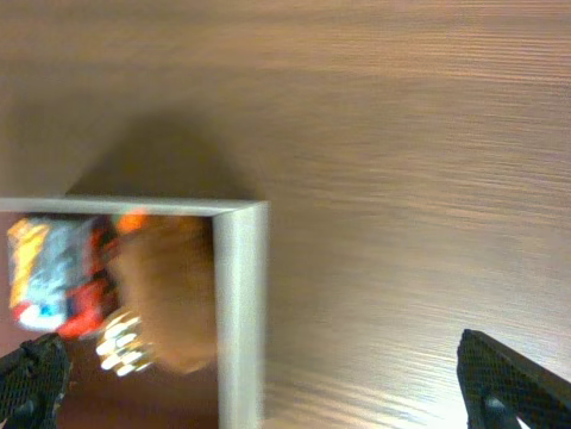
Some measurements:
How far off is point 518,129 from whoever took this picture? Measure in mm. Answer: Seen from the camera, point 518,129 lies at a depth of 282 mm.
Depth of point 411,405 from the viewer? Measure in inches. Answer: In camera coordinates, point 411,405 has a depth of 12.1 in.
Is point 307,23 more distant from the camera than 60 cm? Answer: No.
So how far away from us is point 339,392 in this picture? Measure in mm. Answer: Point 339,392 sits 314 mm from the camera.
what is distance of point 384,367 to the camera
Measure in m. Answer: Point 384,367 sits 0.307 m from the camera.
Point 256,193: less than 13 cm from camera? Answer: No.
